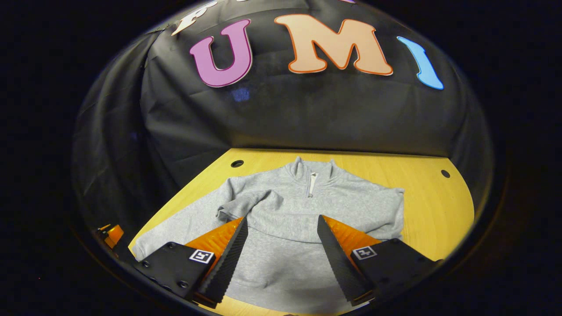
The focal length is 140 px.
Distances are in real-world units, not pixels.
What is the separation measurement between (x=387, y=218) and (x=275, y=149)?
503mm

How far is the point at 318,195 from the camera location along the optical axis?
1.021ft

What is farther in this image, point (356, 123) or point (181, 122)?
point (181, 122)

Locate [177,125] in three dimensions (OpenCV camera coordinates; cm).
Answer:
(-49.9, -19.8, 51.6)

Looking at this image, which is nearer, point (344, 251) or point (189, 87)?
point (344, 251)

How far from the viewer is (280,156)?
1.781ft

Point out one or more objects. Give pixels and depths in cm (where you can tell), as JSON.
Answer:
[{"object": "grey zip-neck sweatshirt", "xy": [307, 206], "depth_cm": 29.0}, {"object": "wooden table", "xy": [430, 206]}]

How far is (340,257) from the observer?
7.0 centimetres

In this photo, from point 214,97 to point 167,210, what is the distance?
1.611ft

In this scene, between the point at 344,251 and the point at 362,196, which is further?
the point at 362,196

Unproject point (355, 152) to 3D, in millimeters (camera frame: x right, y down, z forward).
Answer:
(285, -40, 490)

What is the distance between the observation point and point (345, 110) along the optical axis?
40.6 centimetres

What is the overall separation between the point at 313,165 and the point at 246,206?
252 millimetres

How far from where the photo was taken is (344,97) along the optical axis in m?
0.380

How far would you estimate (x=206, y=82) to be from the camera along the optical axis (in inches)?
15.46

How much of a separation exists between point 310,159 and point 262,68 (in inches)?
15.73

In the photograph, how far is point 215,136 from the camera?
582 mm

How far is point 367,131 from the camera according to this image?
41.6 centimetres
